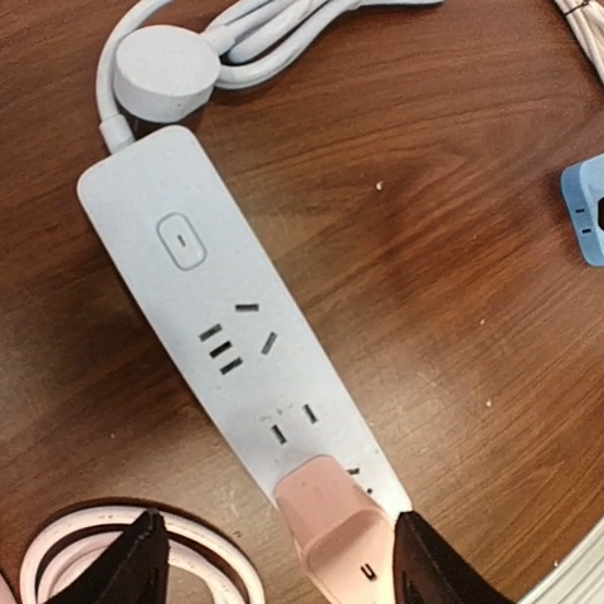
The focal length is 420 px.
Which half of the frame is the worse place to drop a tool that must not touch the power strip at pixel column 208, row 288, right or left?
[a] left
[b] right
a

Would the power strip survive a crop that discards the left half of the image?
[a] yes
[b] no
b

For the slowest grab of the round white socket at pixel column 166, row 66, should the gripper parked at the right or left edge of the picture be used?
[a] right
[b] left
a

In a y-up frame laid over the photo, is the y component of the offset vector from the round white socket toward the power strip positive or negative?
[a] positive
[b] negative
b

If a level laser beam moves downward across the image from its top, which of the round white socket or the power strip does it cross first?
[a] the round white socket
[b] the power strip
a

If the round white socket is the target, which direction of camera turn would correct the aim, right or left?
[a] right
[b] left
b

